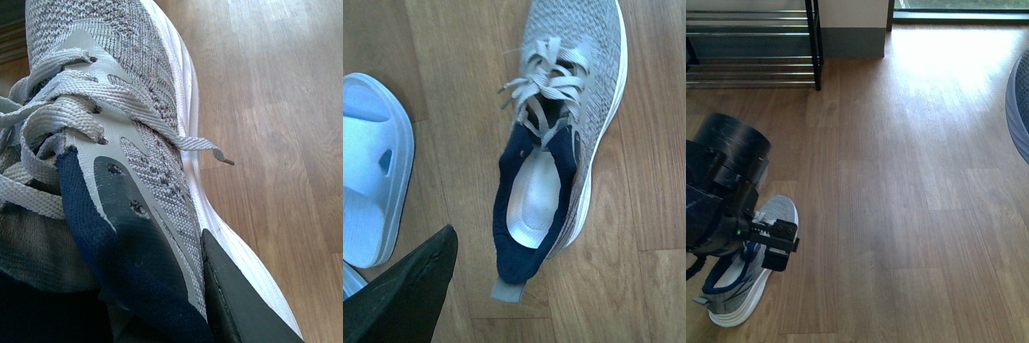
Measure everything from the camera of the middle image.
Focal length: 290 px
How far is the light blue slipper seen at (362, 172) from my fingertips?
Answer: The light blue slipper seen at (362, 172) sits 0.288 metres from the gripper's fingertips.
